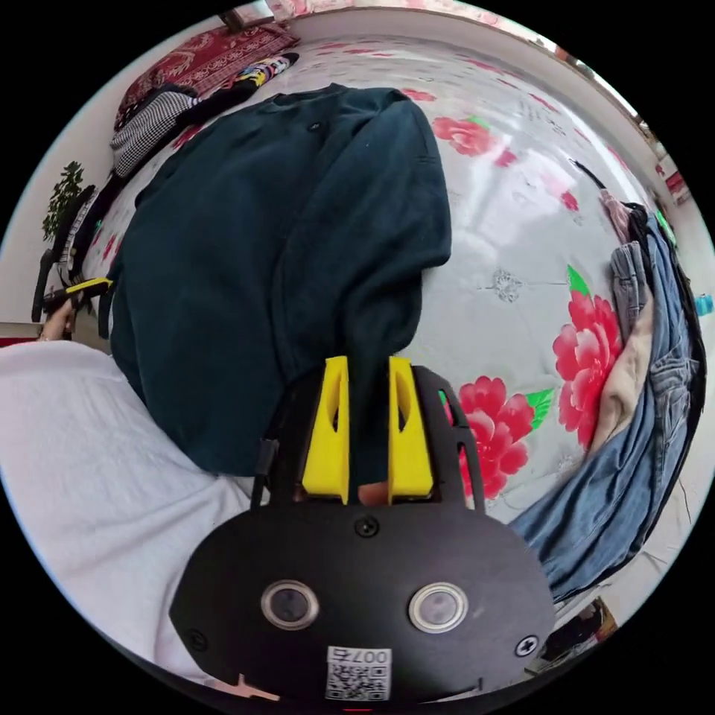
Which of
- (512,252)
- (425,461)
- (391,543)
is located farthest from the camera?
(512,252)

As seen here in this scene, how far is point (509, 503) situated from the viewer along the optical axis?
16.2 cm

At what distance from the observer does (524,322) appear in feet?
0.525

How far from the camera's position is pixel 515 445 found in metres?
0.162

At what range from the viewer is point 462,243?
0.164 meters

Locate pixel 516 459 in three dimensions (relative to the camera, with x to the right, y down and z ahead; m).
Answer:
(0.160, 0.096, 0.162)

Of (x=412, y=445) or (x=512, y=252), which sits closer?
(x=412, y=445)

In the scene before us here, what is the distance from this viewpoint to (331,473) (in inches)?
2.47

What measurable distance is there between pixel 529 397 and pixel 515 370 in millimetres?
34

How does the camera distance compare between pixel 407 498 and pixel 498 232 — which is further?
pixel 498 232

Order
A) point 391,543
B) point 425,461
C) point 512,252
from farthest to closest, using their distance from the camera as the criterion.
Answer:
point 512,252
point 425,461
point 391,543

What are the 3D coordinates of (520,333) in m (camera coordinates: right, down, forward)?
(0.154, -0.030, 0.161)

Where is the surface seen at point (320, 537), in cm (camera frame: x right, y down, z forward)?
(-0.9, 4.3, 4.2)

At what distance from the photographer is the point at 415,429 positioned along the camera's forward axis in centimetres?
7.6

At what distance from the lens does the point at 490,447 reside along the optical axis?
165 mm

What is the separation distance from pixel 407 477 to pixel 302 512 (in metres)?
0.034

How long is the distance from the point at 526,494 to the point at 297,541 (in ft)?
0.842

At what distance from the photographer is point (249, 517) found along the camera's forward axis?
45mm

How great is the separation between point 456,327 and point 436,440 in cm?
12.7

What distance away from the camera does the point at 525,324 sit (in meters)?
0.160

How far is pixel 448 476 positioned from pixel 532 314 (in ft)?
0.636

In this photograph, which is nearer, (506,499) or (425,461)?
(425,461)
